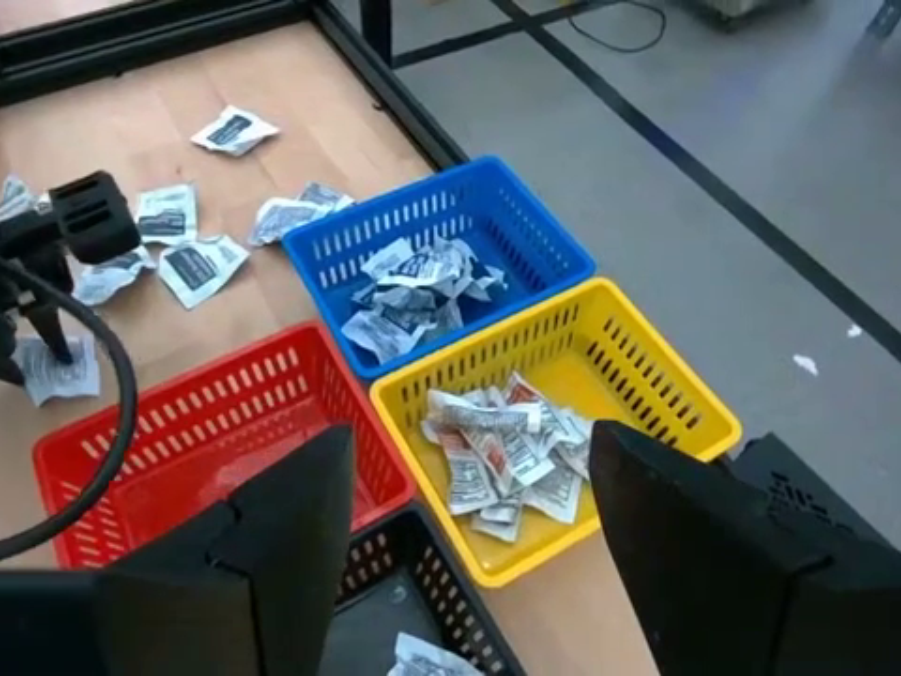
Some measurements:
If you push the white packet at (x=198, y=263) toward the centre of the photo, on which side of it are you, left or right?
left
After flipping this image so left swaps with right, is the white packet at (x=198, y=263) on the right or left?
right
